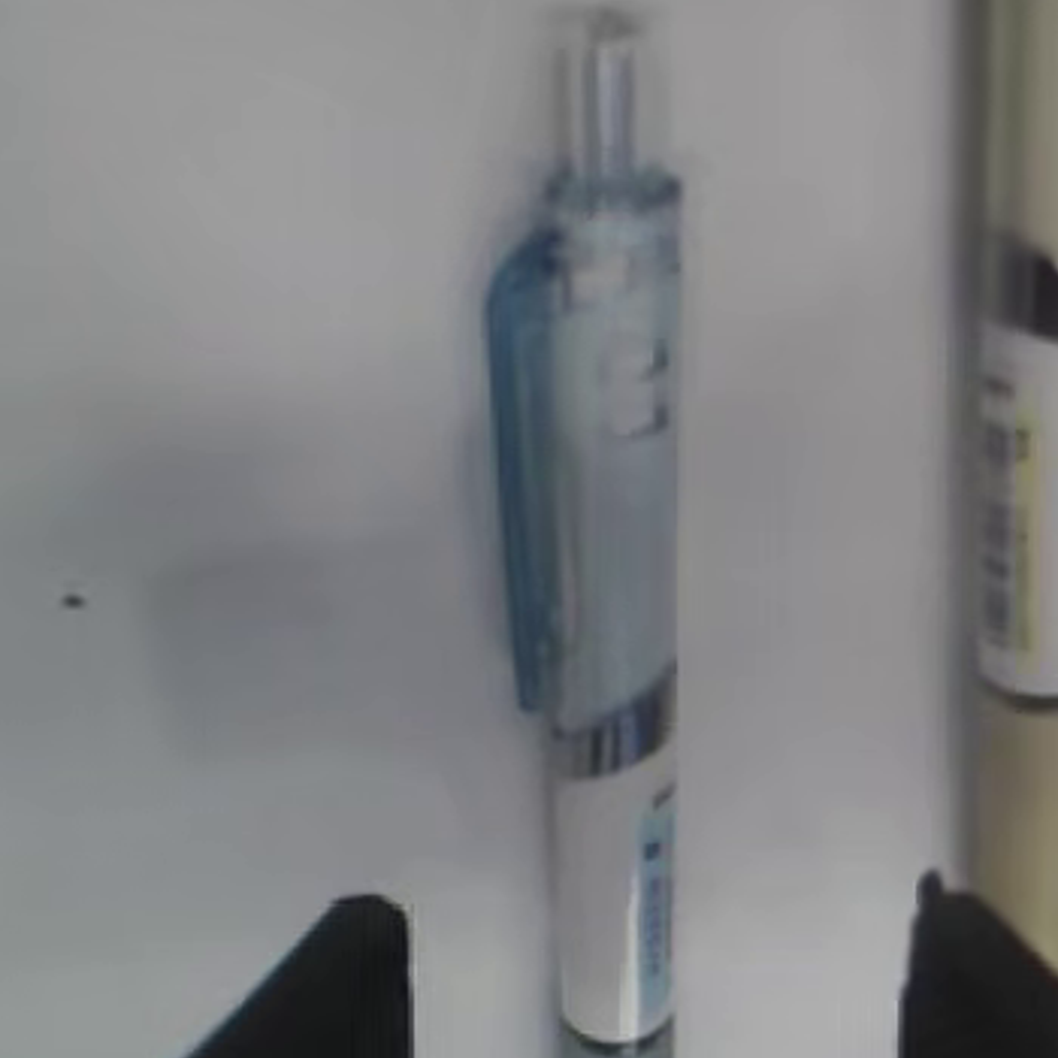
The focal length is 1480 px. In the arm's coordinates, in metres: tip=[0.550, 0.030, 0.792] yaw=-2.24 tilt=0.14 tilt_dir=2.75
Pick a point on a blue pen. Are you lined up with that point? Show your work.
Blue pen: pixel (615, 847)
Where the gripper would land: (646, 840)
Offset right in the image ≈ -0.003 m
Offset up in the image ≈ -0.001 m
Image right, in the arm's axes = (cos(yaw), sin(yaw)) = (cos(-2.24), sin(-2.24)) = (-0.620, -0.784)
Image up, in the arm's axes = (-sin(yaw), cos(yaw)) = (0.784, -0.620)
Move = offset right × image right + offset up × image up = -0.003 × (-0.620, -0.784) + (-0.001) × (0.784, -0.620) = (0.001, 0.003) m
Goal = tip + move = (0.550, 0.030) + (0.001, 0.003) = (0.551, 0.033) m
Length of the move = √(0.001² + 0.003²) = 0.003 m
Lined up (within 0.02 m)? 0.003 < 0.02, so yes
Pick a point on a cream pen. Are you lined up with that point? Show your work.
Cream pen: pixel (1038, 542)
Where the gripper would land: (646, 840)
Offset right in the image ≈ 0.033 m
Offset up in the image ≈ 0.030 m
Image right, in the arm's axes = (cos(yaw), sin(yaw)) = (cos(-2.24), sin(-2.24)) = (-0.620, -0.784)
Image up, in the arm's axes = (-sin(yaw), cos(yaw)) = (0.784, -0.620)
Move = offset right × image right + offset up × image up = 0.033 × (-0.620, -0.784) + 0.030 × (0.784, -0.620) = (0.003, -0.044) m
Goal = tip + move = (0.550, 0.030) + (0.003, -0.044) = (0.553, -0.014) m
Length of the move = √(0.003² + (-0.044)²) = 0.044 m
Lined up (within 0.02 m)? 0.044 ≥ 0.02, so no
